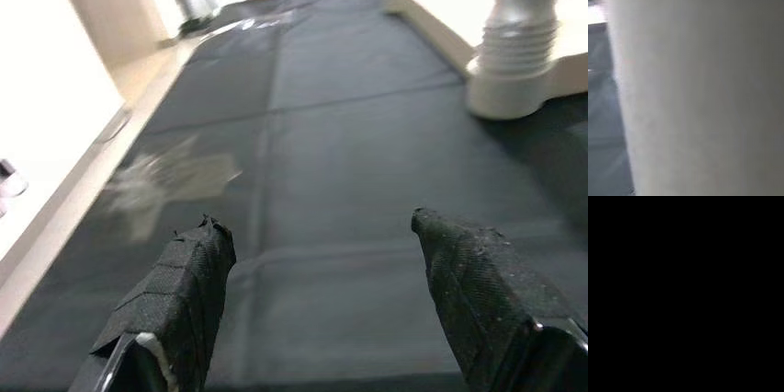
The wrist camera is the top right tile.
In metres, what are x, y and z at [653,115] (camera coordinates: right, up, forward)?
(-0.004, -0.002, 0.048)

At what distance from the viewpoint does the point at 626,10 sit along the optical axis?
45 mm

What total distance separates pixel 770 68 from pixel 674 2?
0.043 ft

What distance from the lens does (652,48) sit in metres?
0.044

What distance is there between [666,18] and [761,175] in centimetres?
2.3

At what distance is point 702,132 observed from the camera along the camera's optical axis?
1.76 inches

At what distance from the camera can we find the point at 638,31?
0.045 meters

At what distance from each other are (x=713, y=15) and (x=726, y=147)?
0.016m

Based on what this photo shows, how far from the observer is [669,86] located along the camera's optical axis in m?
0.045

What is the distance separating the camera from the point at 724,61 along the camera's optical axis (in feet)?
0.131

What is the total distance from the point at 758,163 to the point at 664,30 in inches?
0.78

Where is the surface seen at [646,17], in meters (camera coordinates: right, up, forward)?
(-0.005, 0.010, 0.043)

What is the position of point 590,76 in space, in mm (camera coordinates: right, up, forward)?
(-106, 23, 408)

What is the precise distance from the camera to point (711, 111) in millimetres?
43

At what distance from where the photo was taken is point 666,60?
1.71 inches

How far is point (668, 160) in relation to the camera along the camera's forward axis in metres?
0.050
